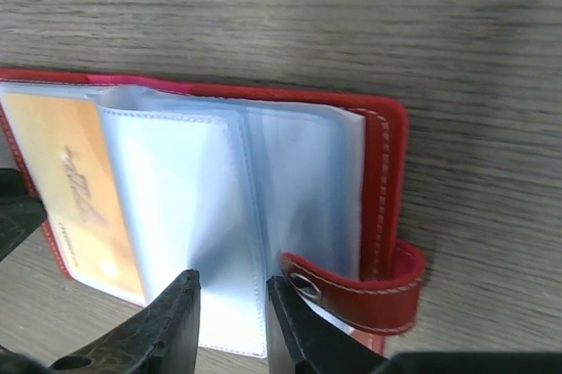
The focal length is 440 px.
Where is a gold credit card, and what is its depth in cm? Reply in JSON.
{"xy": [55, 123], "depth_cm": 15.7}
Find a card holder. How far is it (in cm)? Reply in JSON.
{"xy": [254, 201], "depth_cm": 13.2}
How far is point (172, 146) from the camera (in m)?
0.14
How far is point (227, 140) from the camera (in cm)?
12.6
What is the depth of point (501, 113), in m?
0.10
